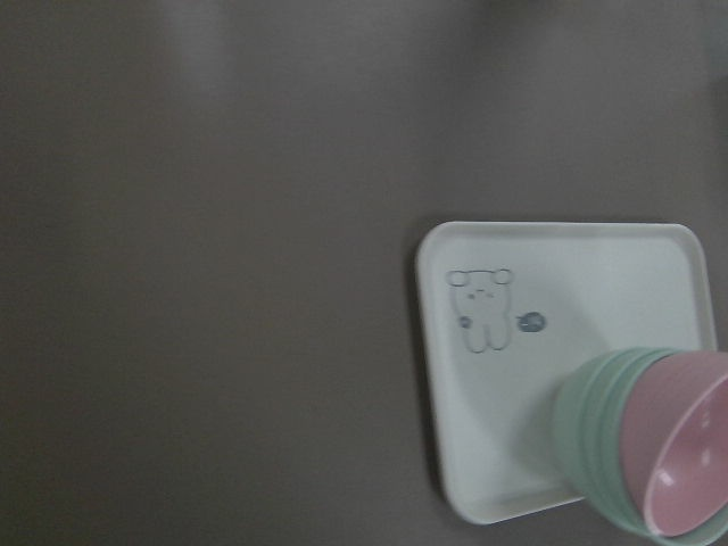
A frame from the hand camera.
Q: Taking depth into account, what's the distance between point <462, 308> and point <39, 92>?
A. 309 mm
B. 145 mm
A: A
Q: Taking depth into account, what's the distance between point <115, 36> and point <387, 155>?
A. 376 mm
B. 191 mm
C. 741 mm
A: B
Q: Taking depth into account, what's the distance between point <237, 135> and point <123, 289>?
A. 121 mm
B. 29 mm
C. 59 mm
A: A
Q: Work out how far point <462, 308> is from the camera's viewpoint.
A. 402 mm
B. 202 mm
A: A
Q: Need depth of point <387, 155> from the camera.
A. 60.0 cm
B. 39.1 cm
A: B
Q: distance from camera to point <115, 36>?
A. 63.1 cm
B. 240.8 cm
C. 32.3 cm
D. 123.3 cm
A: C
